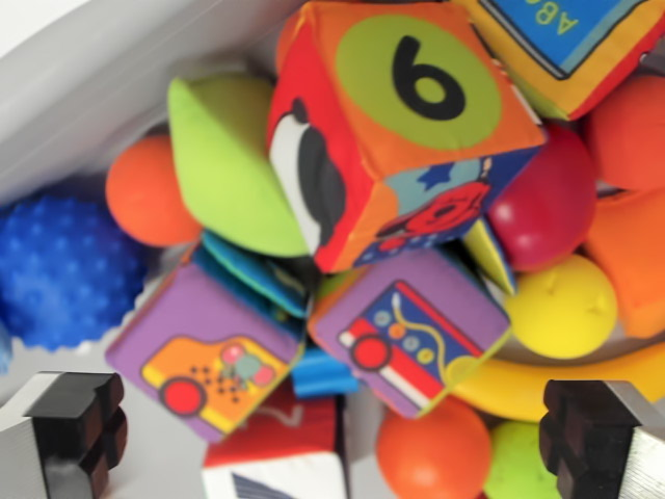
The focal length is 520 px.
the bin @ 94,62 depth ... 20.0 cm
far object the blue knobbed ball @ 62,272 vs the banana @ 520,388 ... the banana
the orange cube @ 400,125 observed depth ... 18.1 cm
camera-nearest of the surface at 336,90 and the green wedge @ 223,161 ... the surface at 336,90
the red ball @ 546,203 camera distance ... 26.1 cm
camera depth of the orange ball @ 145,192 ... 27.1 cm
